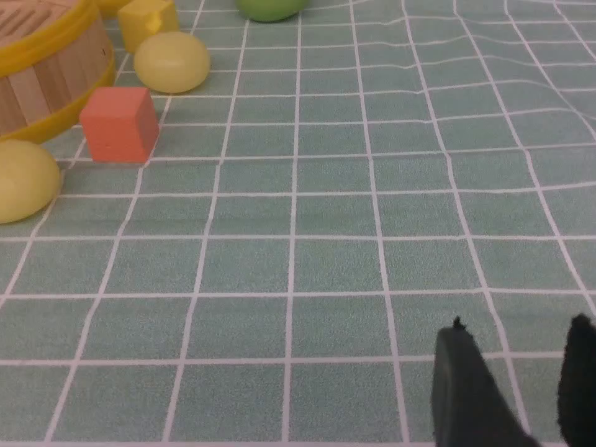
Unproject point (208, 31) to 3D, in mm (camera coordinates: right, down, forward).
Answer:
(-82, -176, 520)

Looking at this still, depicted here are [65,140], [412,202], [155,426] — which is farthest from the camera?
[65,140]

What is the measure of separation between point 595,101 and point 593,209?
124 millimetres

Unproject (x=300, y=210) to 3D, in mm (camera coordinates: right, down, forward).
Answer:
(2, -8, 321)

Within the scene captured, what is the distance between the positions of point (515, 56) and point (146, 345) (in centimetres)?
35.3

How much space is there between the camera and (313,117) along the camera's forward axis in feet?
1.280

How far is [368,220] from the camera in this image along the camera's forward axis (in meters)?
0.307

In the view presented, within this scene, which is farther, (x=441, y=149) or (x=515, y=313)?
(x=441, y=149)

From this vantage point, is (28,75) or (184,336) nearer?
(184,336)

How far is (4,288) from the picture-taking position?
0.296m

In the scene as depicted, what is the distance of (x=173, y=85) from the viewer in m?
0.425

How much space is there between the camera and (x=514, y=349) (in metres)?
0.243

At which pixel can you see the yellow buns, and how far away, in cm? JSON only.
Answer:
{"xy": [7, 180], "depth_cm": 31.6}

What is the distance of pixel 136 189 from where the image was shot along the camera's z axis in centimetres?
35.2

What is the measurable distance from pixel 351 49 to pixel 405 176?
0.172 metres

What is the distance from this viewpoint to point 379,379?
237mm

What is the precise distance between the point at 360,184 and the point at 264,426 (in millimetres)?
156

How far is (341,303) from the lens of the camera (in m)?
0.268
